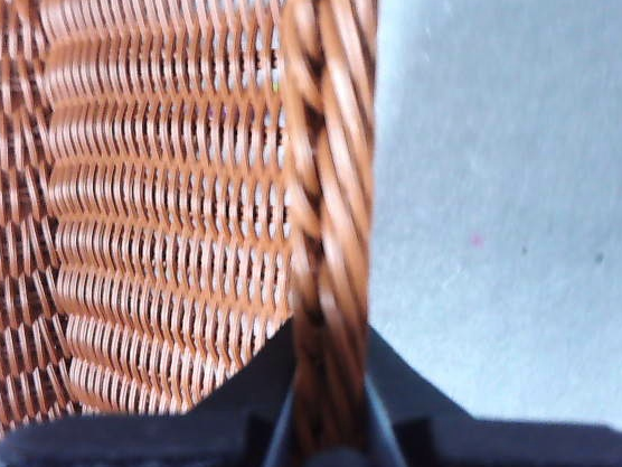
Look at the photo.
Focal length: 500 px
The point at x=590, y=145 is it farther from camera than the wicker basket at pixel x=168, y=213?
Yes
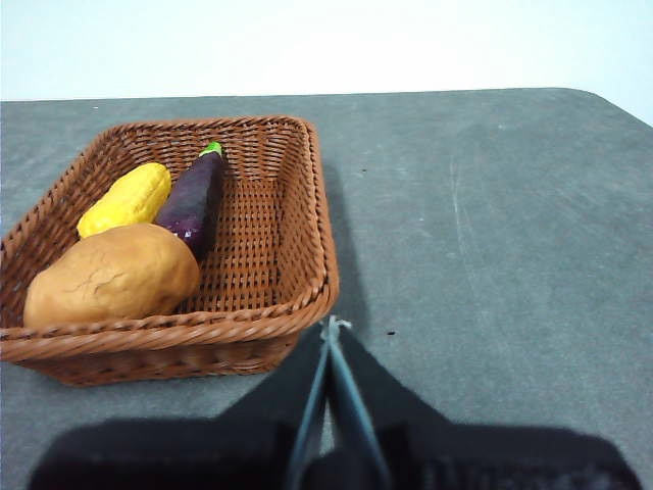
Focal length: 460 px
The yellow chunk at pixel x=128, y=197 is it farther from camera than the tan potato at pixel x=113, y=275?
Yes
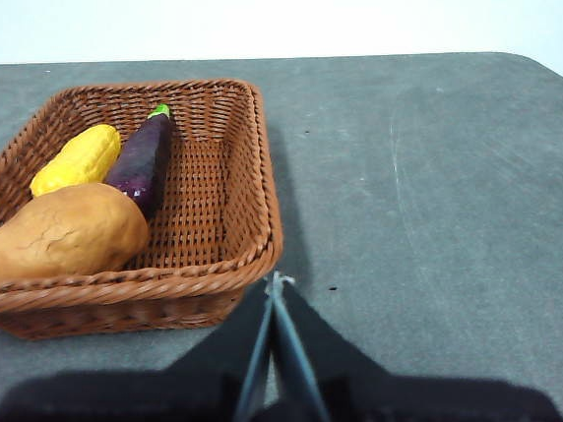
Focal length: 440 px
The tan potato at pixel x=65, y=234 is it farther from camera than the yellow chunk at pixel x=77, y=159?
No
